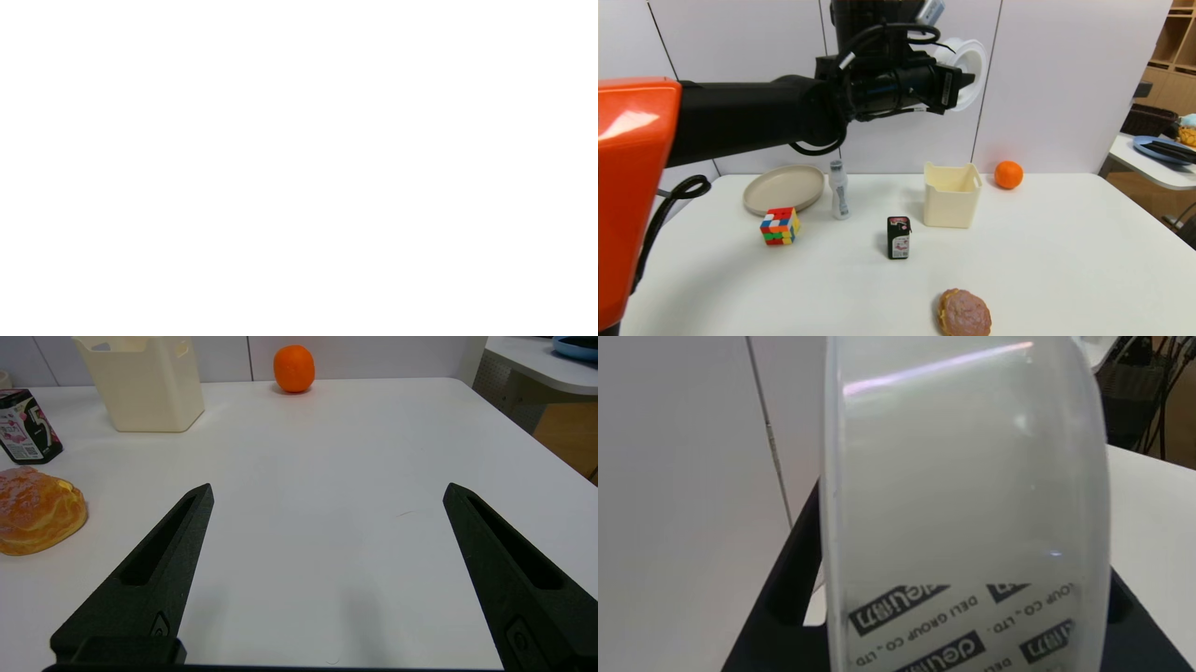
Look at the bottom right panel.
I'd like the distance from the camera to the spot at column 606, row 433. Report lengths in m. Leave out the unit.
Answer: 0.300
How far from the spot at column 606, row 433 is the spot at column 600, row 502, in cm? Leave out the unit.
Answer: 4.4
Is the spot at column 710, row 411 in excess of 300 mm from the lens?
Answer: yes
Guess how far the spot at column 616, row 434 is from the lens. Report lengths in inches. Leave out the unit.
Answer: 12.0
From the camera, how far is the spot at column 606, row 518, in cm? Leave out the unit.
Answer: 32.1
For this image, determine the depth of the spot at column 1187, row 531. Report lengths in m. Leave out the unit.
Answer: 0.579
